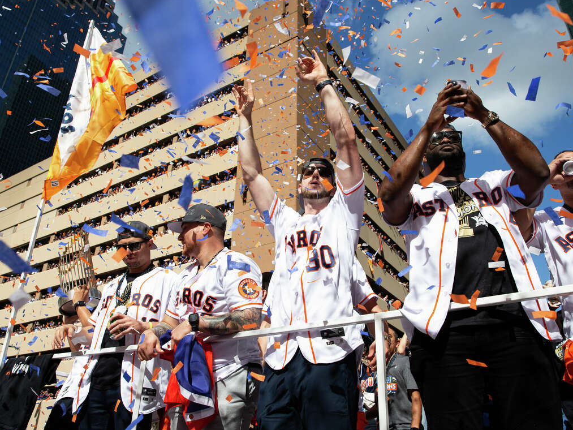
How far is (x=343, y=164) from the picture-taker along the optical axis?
2.50 metres

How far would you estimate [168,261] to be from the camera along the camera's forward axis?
3041 centimetres

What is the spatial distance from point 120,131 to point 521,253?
41.8m

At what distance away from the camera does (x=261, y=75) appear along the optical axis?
26627 millimetres

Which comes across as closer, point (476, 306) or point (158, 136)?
point (476, 306)

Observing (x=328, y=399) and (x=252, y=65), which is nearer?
(x=328, y=399)

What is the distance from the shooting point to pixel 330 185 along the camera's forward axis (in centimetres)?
289

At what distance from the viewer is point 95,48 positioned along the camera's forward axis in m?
8.11

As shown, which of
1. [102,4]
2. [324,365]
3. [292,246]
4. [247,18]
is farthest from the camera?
[247,18]

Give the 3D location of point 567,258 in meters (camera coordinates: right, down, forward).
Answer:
(1.59, 0.25, 2.55)

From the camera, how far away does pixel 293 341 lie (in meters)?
2.24

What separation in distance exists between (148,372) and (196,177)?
28.8 metres

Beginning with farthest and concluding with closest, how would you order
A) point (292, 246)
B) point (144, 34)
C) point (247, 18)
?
point (247, 18) → point (144, 34) → point (292, 246)

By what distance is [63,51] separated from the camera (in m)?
39.7

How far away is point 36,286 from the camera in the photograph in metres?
39.8

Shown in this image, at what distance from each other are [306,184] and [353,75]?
2.41 ft

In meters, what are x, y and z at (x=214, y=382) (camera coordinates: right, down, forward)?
(-0.44, 1.01, 2.75)

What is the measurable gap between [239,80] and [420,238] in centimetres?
3022

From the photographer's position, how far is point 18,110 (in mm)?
63543

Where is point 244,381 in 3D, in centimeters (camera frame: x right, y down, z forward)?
(-26, 102, 280)

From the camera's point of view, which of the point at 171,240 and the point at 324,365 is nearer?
the point at 324,365

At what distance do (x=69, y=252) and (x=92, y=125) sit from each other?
2094 millimetres

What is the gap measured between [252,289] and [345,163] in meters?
1.08
